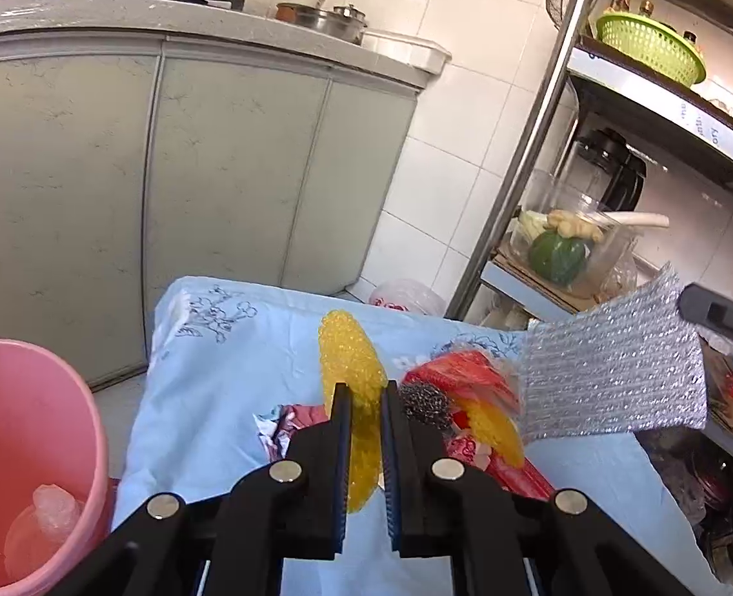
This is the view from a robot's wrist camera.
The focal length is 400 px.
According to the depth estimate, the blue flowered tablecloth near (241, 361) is three hundred thirty-two millimetres from the camera.
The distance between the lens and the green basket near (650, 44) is four hundred one millimetres.
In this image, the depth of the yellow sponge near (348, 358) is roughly one hundred forty-three millimetres.
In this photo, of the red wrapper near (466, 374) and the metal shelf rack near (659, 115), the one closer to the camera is the red wrapper.
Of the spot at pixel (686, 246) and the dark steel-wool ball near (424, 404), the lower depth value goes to the dark steel-wool ball near (424, 404).
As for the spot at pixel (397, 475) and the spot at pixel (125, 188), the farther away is the spot at pixel (125, 188).
